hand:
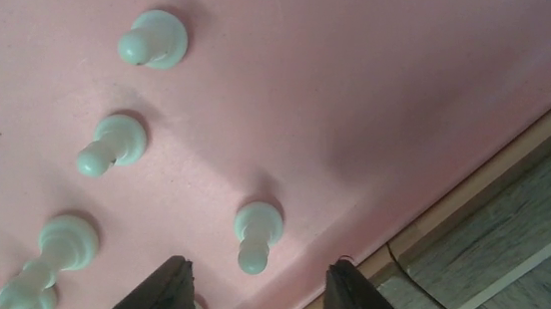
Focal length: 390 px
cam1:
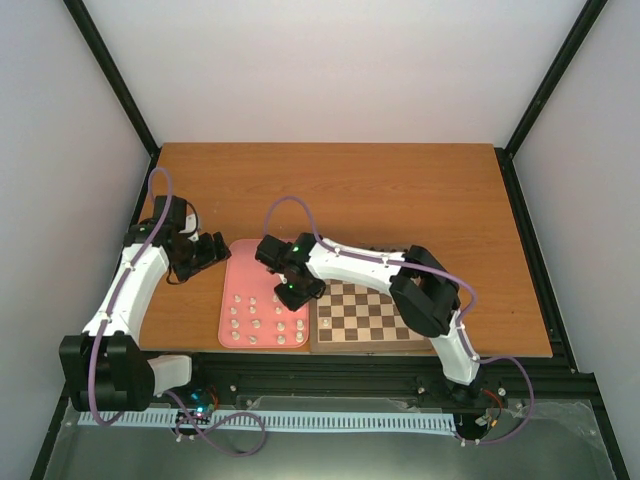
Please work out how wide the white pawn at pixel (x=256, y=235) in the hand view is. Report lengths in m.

Approx. 0.013 m.

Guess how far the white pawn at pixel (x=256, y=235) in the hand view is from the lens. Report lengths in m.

Approx. 0.117 m.

